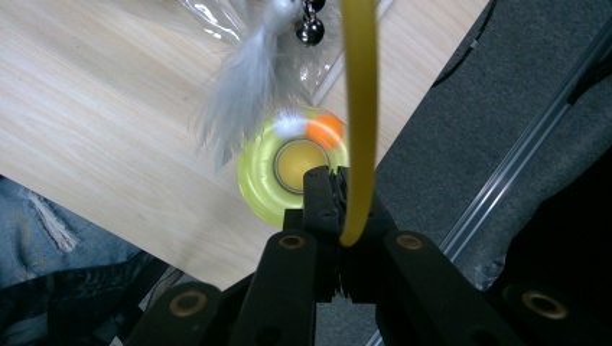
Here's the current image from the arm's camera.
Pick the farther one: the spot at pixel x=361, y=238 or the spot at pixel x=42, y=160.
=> spot at pixel x=42, y=160
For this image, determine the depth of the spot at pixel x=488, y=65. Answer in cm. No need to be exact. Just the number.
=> 109
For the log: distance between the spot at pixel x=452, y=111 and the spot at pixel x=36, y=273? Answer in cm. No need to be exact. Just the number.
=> 115
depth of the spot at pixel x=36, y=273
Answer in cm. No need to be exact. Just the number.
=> 35
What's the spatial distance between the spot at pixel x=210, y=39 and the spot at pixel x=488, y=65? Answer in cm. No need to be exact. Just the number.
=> 109
